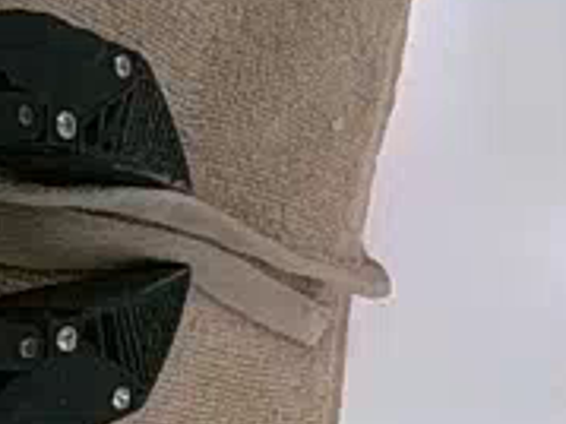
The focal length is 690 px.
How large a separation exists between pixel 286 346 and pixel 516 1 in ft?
0.779

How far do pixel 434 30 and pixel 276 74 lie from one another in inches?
4.28

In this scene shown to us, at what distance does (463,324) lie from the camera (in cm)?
31.7

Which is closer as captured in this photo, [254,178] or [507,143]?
[254,178]

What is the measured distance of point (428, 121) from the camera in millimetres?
310

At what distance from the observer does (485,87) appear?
339 millimetres

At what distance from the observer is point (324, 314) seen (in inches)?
9.69

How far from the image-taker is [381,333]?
28.3 centimetres

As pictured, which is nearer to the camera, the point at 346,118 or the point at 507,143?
the point at 346,118

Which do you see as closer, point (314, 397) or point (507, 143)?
point (314, 397)

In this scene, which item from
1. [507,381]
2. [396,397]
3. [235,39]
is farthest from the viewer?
[507,381]

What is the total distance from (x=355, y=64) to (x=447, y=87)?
2.91 inches

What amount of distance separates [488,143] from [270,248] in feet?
0.527

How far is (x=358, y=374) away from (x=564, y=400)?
0.541 ft

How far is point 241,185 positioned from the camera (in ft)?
0.771

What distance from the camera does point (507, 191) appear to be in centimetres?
34.6

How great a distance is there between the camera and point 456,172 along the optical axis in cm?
32.1

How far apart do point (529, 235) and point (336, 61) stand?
16.3 centimetres

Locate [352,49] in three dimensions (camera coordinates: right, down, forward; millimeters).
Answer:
(27, -62, 264)

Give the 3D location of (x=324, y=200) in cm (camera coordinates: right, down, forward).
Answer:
(1.6, -0.4, 25.5)

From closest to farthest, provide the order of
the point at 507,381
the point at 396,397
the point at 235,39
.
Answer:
the point at 235,39 < the point at 396,397 < the point at 507,381

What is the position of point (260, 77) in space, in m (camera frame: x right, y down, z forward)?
(-0.006, -0.046, 0.242)

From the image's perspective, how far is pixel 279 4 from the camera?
0.247 metres
